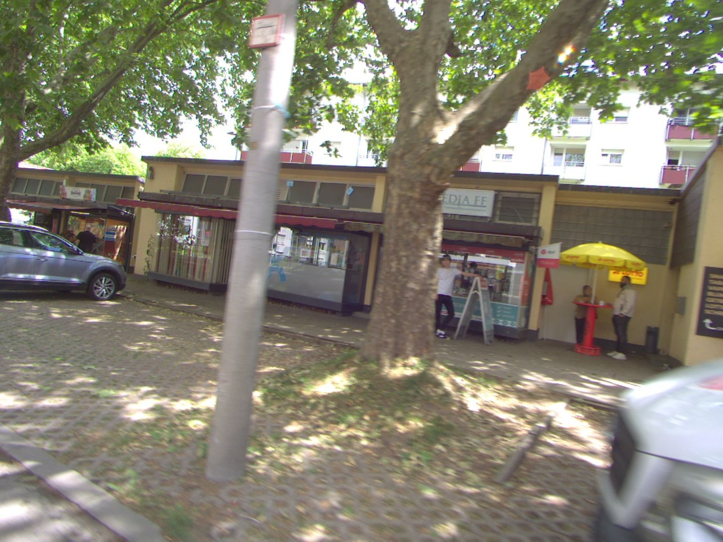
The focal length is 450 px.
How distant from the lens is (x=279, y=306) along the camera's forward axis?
43.0ft

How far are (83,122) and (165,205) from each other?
149 inches

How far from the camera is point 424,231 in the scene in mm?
5256

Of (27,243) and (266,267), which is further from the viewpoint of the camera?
(27,243)

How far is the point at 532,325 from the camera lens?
35.3 ft

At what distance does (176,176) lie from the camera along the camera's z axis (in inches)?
625

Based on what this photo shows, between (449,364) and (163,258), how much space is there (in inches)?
453

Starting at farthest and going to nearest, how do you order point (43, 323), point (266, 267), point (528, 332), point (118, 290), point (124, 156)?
point (124, 156) > point (118, 290) > point (528, 332) > point (43, 323) > point (266, 267)

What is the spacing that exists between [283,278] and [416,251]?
8.32 metres

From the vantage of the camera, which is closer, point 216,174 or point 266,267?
point 266,267

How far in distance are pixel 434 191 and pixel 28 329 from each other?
674 cm

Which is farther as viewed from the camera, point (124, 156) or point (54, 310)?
point (124, 156)

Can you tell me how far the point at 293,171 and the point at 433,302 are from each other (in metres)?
9.36

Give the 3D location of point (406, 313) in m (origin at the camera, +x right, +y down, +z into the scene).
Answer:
(0.55, 0.49, 5.35)

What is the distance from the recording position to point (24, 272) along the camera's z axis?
31.8 feet

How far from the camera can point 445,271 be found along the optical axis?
10016 mm

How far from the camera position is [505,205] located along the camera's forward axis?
37.3 ft

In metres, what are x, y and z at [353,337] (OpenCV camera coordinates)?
(-0.14, 1.27, 8.81)

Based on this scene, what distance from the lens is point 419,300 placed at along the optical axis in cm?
536

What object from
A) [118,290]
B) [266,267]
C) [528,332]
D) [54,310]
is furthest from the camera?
[118,290]

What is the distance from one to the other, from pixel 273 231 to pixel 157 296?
1101 cm

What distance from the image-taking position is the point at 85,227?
767 inches

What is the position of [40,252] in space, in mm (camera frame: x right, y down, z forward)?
(-6826, -373, 9978)
